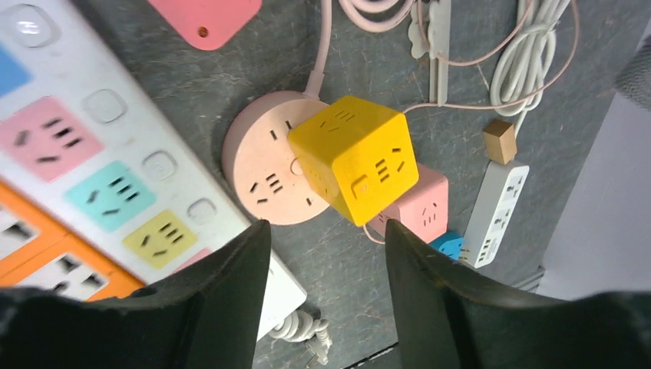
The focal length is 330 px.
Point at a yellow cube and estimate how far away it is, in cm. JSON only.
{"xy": [351, 142], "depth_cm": 19.7}
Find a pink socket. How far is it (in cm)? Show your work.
Location: (263, 172)
Edge pixels: (274, 92), (275, 224)
Size in pixels = sqrt((275 - 274)^2 + (224 - 92)^2) = 132 px
Actual size: about 9.8 cm
Depth = focal length * actual size / size in pixels = 330 * 9.8 / 132 = 24.5 cm
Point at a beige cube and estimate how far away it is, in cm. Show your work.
Location: (500, 130)
Edge pixels: (497, 120), (502, 164)
Size in pixels = sqrt((502 - 497)^2 + (164 - 120)^2) = 44 px
Actual size: about 5.6 cm
Depth = focal length * actual size / size in pixels = 330 * 5.6 / 44 = 42.0 cm
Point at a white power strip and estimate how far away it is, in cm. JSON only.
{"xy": [505, 177], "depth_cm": 42.4}
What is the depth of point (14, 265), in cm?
17.6
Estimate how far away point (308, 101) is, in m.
0.23
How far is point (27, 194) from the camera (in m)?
0.17
